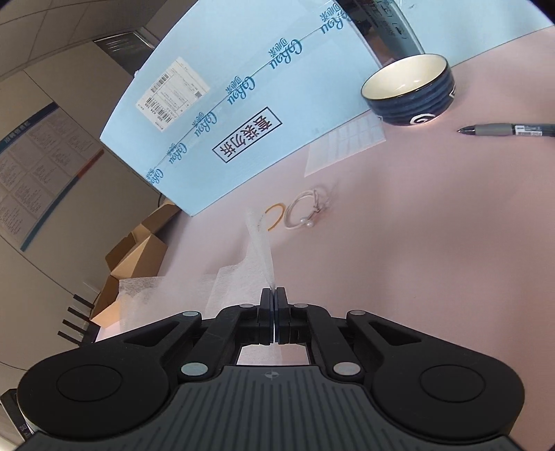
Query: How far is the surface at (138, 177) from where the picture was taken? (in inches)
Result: Around 82.4 inches
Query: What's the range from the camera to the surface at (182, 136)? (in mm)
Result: Around 412 millimeters
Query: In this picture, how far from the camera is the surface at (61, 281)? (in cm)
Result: Around 124.8 centimeters
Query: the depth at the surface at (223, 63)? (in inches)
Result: Around 12.1 inches
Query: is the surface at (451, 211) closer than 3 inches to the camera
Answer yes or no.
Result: No
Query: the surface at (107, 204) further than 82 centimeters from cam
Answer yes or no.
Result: Yes
